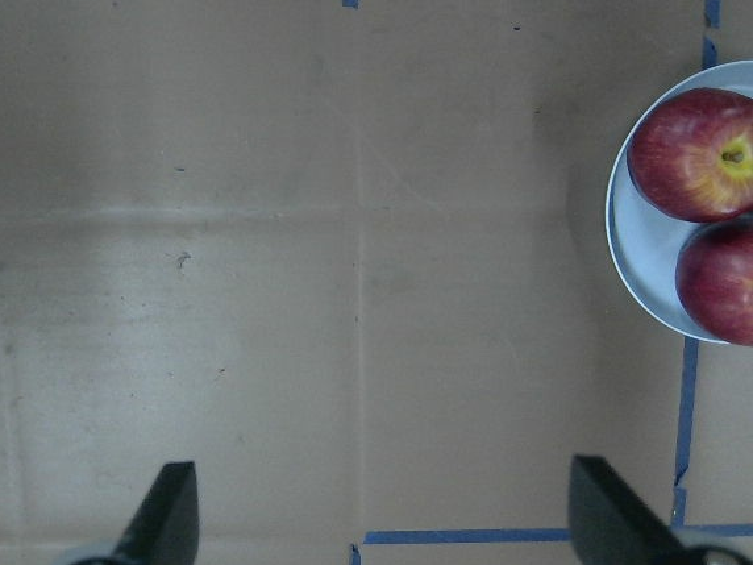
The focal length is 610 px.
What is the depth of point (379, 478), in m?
0.44
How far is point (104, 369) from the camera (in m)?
0.42
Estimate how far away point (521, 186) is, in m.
0.41
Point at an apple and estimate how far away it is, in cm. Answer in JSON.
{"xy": [690, 153], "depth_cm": 33.8}
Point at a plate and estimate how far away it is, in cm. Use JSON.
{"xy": [645, 240], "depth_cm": 40.6}
